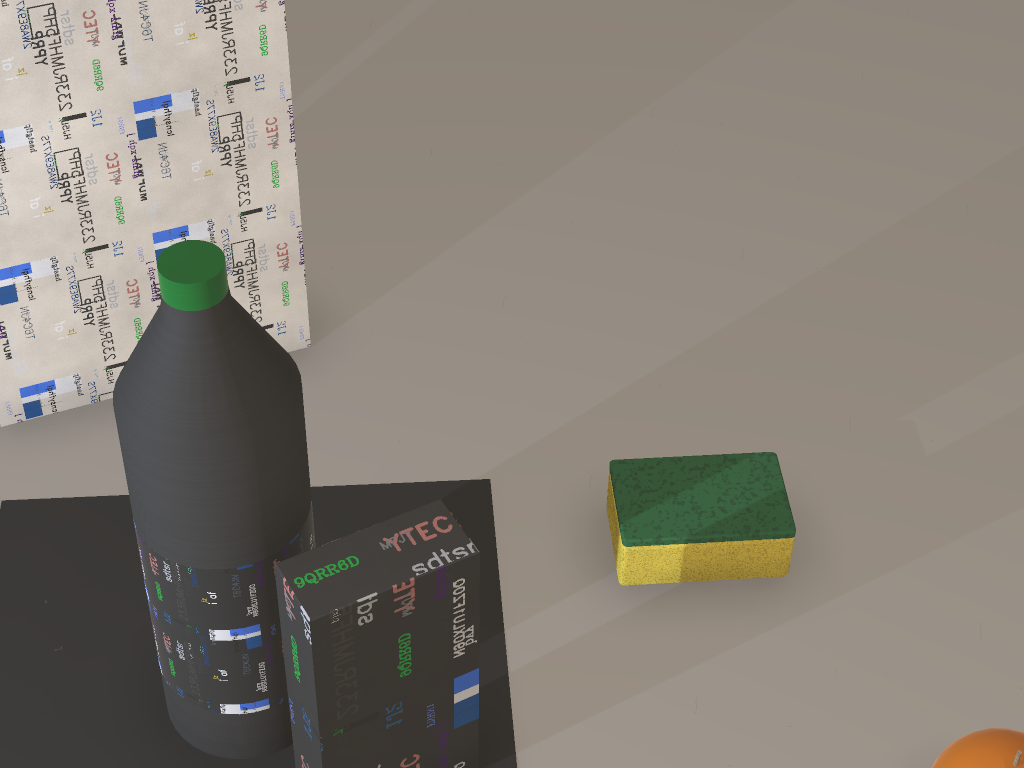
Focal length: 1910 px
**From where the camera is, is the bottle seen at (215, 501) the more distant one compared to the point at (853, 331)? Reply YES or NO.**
NO.

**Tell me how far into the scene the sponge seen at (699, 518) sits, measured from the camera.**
About 110.2 cm.

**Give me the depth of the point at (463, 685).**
About 96.4 cm.

